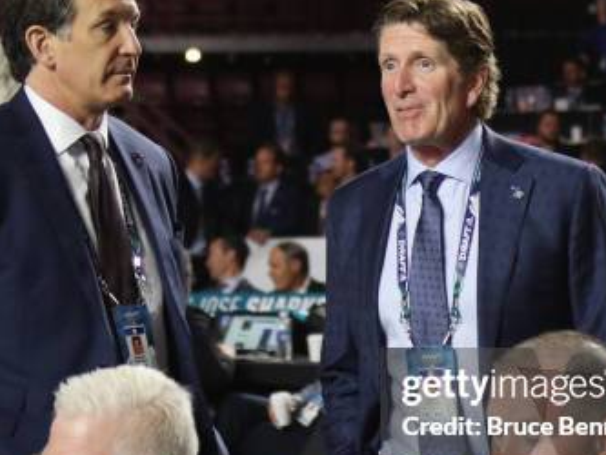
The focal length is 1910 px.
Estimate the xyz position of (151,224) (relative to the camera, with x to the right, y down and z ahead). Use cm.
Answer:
(-26, 0, 325)

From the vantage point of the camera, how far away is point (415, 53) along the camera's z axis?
3.12m

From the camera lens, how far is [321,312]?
8.41 meters

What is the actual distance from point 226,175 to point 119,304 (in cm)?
1190

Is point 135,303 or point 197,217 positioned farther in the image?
point 197,217

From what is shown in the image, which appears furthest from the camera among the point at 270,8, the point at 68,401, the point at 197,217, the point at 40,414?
the point at 270,8

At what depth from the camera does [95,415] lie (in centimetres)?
247

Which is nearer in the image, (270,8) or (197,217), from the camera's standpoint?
(197,217)

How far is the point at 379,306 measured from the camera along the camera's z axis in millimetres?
3232

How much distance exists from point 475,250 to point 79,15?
2.46 ft

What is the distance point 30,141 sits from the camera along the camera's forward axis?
3.11 meters

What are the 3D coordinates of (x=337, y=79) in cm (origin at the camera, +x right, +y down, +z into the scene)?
(36, -154, 1984)

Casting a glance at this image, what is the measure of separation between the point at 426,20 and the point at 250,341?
522 centimetres

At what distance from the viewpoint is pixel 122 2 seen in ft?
10.1

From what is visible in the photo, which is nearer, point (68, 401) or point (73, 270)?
point (68, 401)

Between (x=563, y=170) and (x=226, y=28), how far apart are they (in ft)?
53.0

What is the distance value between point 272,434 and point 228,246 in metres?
2.52

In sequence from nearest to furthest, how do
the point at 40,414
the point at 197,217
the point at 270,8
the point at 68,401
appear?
the point at 68,401, the point at 40,414, the point at 197,217, the point at 270,8

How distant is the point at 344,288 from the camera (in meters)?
3.30

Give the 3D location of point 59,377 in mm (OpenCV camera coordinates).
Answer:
(-386, 238, 3013)

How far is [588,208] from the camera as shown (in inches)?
123

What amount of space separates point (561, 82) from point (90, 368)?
13739 millimetres

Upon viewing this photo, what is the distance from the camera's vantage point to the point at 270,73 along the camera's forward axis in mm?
19739
